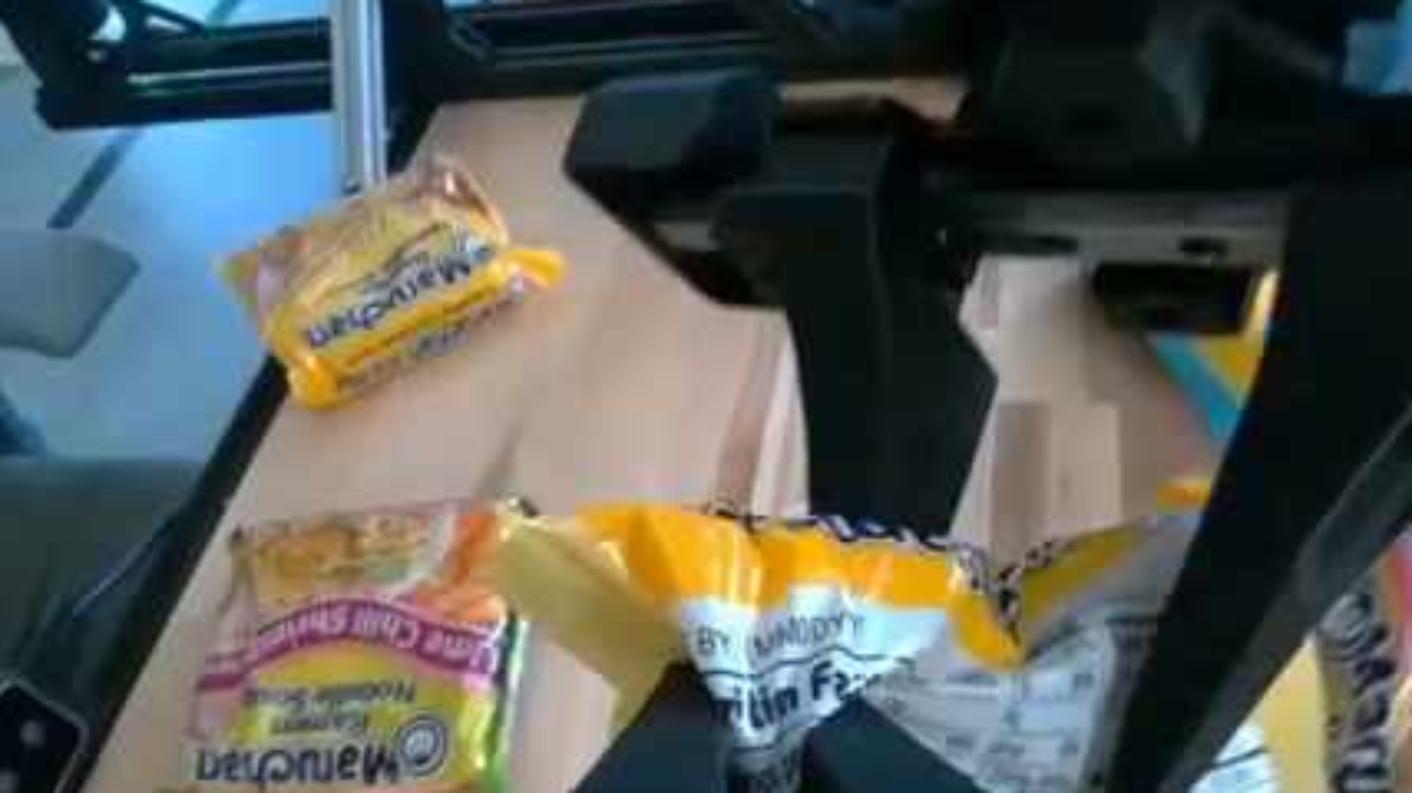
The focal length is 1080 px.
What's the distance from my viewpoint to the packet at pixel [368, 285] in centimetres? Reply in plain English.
Looks like 48.6 centimeters.
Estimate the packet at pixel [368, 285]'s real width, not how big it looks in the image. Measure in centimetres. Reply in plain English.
12.1 centimeters wide.
